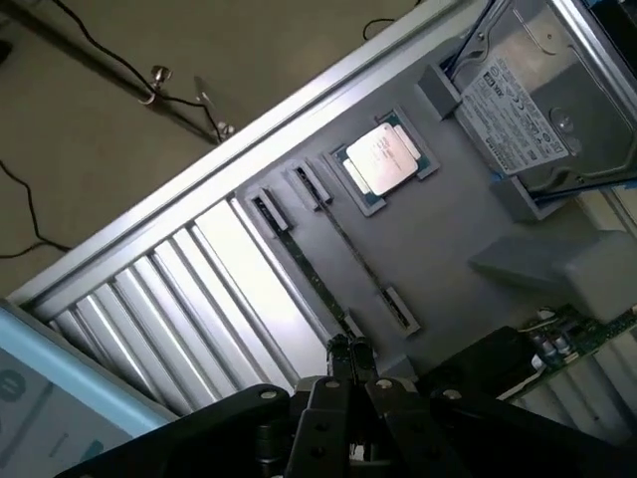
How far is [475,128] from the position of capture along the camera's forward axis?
26.4 cm

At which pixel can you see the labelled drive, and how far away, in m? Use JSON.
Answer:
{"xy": [527, 107], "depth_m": 0.198}

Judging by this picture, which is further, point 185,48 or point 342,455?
point 185,48

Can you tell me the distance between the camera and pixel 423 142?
0.28m

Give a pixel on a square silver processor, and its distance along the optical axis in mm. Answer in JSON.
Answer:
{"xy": [384, 158], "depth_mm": 278}

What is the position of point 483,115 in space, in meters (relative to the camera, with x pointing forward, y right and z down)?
(0.242, 0.103, -0.080)

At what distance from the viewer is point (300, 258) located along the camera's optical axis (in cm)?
28.8

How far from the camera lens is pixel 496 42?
0.19 meters

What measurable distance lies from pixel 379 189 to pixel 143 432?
239 millimetres

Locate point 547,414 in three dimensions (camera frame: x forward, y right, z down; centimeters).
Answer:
(29.8, 17.7, 13.2)

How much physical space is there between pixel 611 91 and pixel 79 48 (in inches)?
15.58

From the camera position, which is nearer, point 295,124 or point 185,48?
point 295,124

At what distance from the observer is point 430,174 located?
0.29 metres

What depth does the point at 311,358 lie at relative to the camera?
1.005ft

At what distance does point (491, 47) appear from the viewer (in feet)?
0.64

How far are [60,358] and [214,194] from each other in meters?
0.16

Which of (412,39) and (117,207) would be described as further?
(117,207)

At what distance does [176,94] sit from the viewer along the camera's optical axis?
1158mm

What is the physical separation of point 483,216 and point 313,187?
4.99 inches
